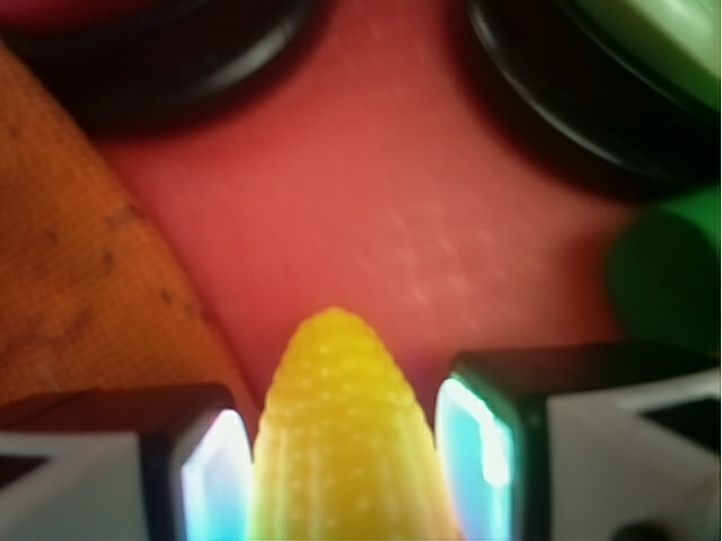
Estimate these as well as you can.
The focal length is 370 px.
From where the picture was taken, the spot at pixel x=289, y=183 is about nine centimetres away.
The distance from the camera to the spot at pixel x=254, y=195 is nine centimetres.
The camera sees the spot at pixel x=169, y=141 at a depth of nine centimetres.
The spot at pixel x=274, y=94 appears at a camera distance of nine centimetres.
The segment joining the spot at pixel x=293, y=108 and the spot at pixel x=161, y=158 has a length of three centimetres.
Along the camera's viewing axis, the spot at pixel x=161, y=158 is nine centimetres out.
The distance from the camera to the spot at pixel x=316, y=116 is nine centimetres.
